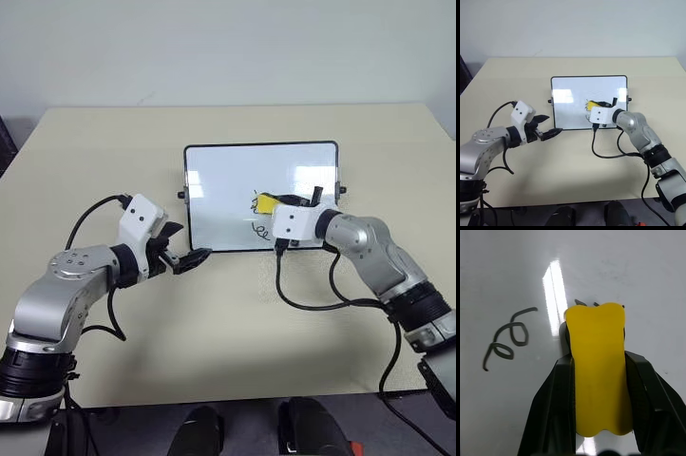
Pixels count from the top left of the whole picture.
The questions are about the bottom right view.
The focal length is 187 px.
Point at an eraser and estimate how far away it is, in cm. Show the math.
Location: (597, 371)
Opposite edges: (594, 306), (603, 430)
Apparent size = sqrt((603 - 594)^2 + (430 - 306)^2) = 124 px
Real size: about 6.0 cm
Depth = focal length * real size / apparent size = 187 * 6.0 / 124 = 9.0 cm
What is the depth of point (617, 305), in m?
0.100
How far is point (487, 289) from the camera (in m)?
0.106
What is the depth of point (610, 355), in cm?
8.9
